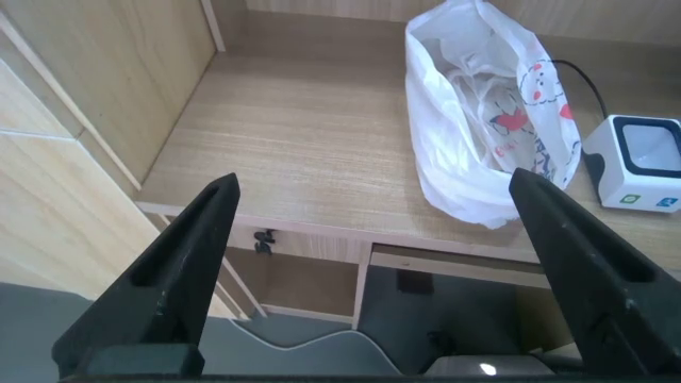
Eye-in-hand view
Prompt: Point column 228, row 152 is how far from the camera?
Options: 0.318 metres | 0.489 metres
Response: 0.489 metres

Prompt: I want to know how far point column 425, row 346 is from the camera.
Options: 0.455 metres | 0.994 metres
Response: 0.994 metres

Prompt: What depth does the camera see point column 312, row 40 at?
Options: 0.191 metres | 0.348 metres | 0.636 metres
Response: 0.636 metres

Prompt: From this vantage point, how far off is point column 265, row 104?
Options: 0.544 metres | 0.257 metres
Response: 0.544 metres

Prompt: Camera distance of point column 517, row 325?
Options: 1.022 metres | 0.275 metres | 1.971 metres | 0.530 metres
Response: 1.022 metres

Prompt: For my depth test, please say which of point column 636, row 207 and point column 47, row 82 is the farther object.
Options: point column 636, row 207 | point column 47, row 82
Response: point column 636, row 207

